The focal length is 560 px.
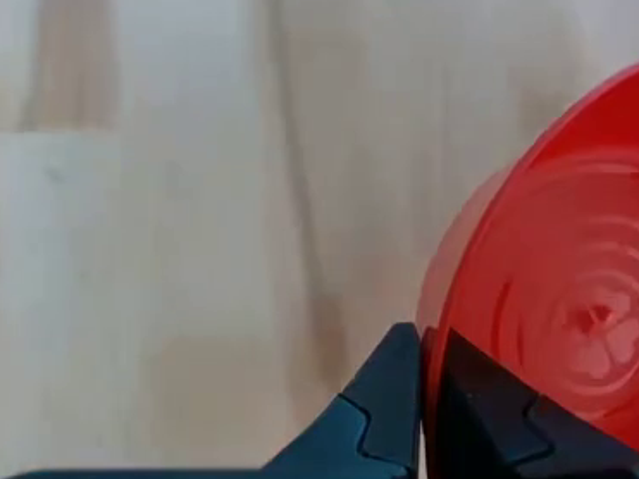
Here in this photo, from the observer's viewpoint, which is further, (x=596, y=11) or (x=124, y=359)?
(x=596, y=11)

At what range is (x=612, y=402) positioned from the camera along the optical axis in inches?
5.17

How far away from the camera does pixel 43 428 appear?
18.7 cm

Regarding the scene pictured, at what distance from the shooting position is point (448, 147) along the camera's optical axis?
0.201 metres

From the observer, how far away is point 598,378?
131 mm

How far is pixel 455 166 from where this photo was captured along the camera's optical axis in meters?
0.201

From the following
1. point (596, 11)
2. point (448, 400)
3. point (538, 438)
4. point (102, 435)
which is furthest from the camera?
point (596, 11)

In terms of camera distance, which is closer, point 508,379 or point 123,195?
point 508,379

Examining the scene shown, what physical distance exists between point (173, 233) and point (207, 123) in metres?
0.040

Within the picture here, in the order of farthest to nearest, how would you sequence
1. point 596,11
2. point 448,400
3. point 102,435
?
point 596,11
point 102,435
point 448,400

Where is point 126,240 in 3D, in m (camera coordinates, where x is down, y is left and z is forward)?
(0.000, 0.064, 0.195)

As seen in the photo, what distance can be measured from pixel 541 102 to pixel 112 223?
0.521 feet

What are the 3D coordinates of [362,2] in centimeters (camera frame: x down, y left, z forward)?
(-8.7, -1.6, 20.8)

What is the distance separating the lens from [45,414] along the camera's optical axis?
187 millimetres

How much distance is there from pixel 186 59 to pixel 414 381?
162 mm

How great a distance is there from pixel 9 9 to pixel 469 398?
8.15 inches

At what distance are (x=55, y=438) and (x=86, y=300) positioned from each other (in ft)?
0.147

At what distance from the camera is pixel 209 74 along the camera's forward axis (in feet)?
0.666

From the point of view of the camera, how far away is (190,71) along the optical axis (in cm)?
20.3

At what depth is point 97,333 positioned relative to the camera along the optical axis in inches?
7.51

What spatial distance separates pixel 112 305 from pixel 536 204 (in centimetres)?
13.8

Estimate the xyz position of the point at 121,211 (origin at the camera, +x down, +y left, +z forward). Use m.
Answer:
(-0.009, 0.066, 0.196)

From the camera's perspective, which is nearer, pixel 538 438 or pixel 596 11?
pixel 538 438
